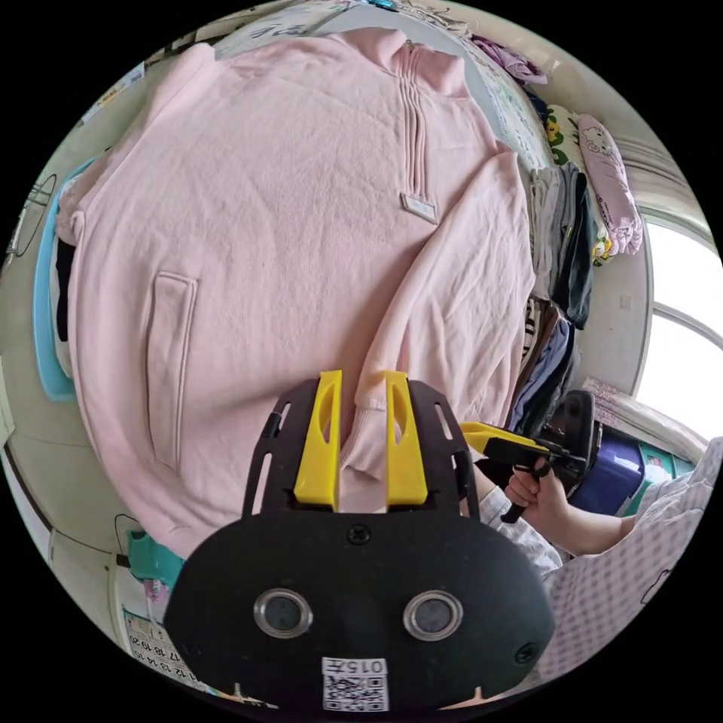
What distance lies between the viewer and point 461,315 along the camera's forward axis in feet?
0.70

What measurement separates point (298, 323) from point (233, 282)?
0.05 meters

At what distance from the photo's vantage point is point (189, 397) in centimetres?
10.9

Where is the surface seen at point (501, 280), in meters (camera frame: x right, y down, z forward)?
(0.191, -0.123, 0.241)

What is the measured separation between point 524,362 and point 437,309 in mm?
324

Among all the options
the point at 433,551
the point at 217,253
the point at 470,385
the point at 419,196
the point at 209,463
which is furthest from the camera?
the point at 470,385

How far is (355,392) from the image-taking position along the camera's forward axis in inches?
6.82

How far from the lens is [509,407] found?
1.311ft

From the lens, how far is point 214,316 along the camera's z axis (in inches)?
4.24

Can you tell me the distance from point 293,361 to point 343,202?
0.12m

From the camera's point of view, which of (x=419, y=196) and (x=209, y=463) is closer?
(x=209, y=463)

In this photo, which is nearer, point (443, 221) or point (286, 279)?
point (286, 279)

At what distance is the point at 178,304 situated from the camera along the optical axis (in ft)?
0.31

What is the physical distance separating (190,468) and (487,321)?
0.34 metres

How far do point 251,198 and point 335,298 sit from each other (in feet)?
0.31

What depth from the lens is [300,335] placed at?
0.14 meters

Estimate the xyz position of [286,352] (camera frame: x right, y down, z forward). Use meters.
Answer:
(-0.053, -0.012, 0.139)

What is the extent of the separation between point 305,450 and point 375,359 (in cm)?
9.7

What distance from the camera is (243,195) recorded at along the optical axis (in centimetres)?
9.8

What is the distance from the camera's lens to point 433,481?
0.213 feet

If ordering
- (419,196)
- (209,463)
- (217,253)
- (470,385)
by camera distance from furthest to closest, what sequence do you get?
(470,385)
(419,196)
(209,463)
(217,253)

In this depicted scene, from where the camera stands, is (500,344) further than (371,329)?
Yes

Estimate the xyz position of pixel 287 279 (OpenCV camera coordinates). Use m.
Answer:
(-0.050, -0.059, 0.127)
